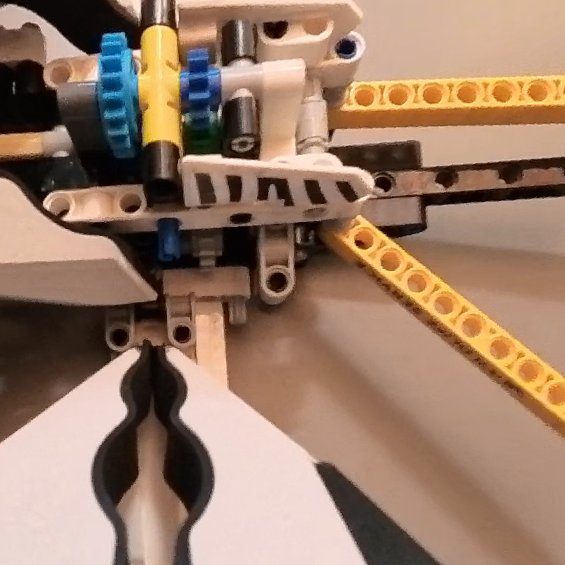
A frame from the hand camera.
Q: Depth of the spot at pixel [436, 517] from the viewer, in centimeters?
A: approximately 16.3 cm
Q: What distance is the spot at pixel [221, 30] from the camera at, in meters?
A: approximately 0.130 m
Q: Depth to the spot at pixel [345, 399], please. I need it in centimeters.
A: approximately 16.8 cm
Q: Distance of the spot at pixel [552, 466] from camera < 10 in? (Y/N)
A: Y
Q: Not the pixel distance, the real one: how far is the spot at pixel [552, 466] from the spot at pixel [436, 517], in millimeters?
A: approximately 38 mm
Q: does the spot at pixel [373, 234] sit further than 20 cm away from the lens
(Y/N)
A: N
